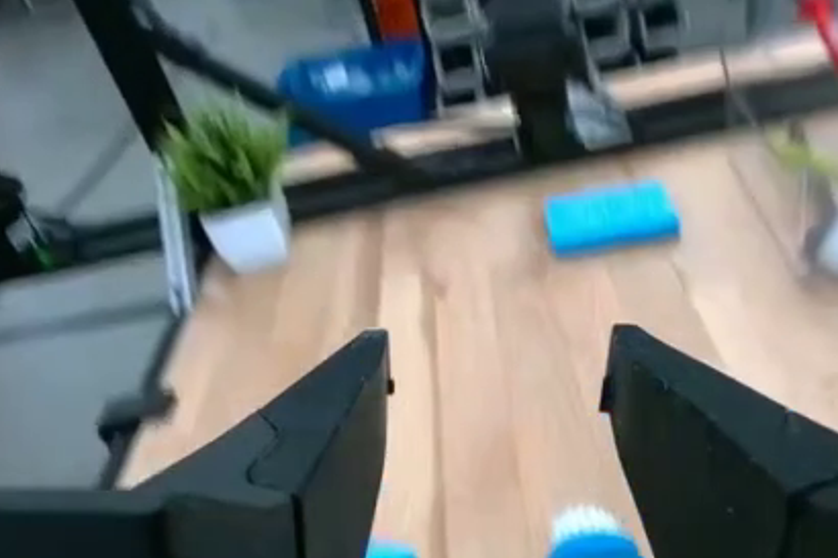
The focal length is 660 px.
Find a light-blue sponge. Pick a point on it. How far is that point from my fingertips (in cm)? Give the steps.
Where the fingertips would meet: at (492, 351), depth ≈ 10.9 cm
Light-blue sponge: at (603, 217), depth ≈ 55.6 cm
Ahead = object depth − fingertip depth = 55.6 − 10.9 = 44.7 cm
Right of the fingertips ≈ 13.8 cm
Down from the fingertips ≈ -3.7 cm
Straight-line distance = √(ahead² + right² + down²) = √(44.7² + 13.8² + (-3.7)²) = 46.9 cm
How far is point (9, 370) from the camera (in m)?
2.051
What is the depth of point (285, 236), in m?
0.636
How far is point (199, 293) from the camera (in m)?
0.633
